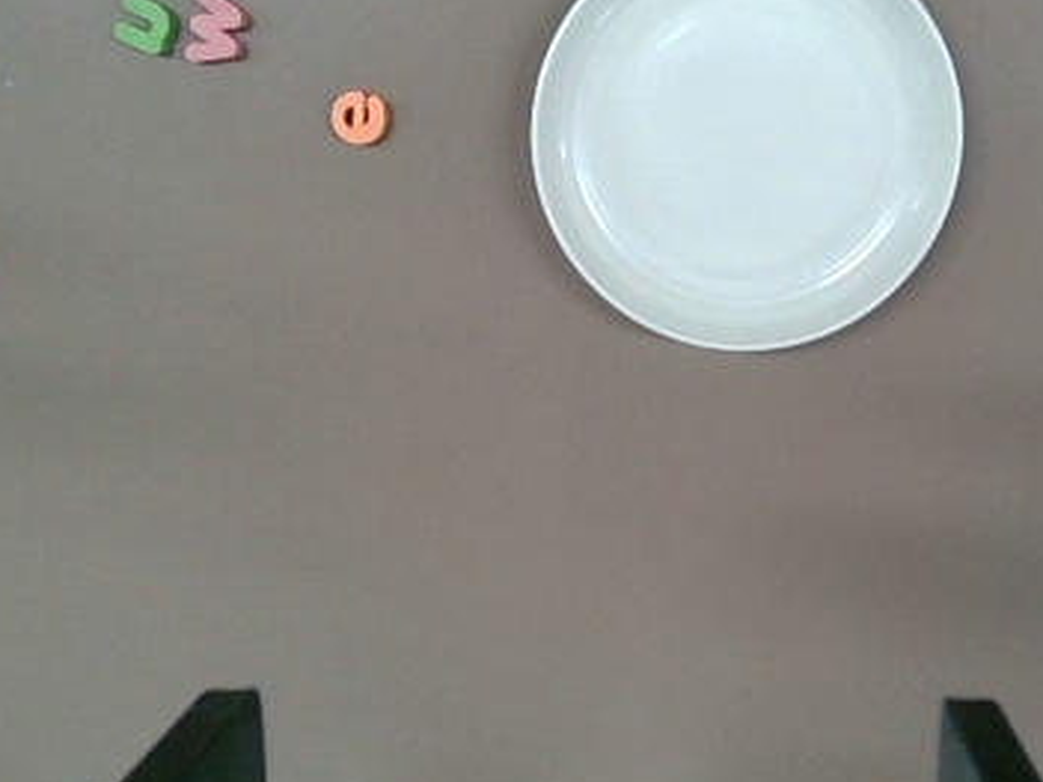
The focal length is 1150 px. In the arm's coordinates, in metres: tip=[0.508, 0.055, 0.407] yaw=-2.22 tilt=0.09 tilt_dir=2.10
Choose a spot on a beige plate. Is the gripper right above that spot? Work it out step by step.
Beige plate: at (747, 129)
Spot straight below the gripper: (686, 262)
Gap right in the image ≈ 0.030 m
Gap up in the image ≈ 0.064 m
Image right, in the arm's axes = (cos(yaw), sin(yaw)) = (cos(-2.22), sin(-2.22)) = (-0.605, -0.797)
Image up, in the arm's axes = (-sin(yaw), cos(yaw)) = (0.797, -0.605)
Move = gap right * image right + gap up * image up = 0.030 * (-0.605, -0.797) + 0.064 * (0.797, -0.605) = (0.033, -0.063) m
Target = tip + move = (0.508, 0.055) + (0.033, -0.063) = (0.541, -0.008) m
Distance to move = sqrt(0.033^2 + (-0.063)^2) = 0.071 m
Lined up (within 0.02 m)? 0.071 >= 0.02, so no
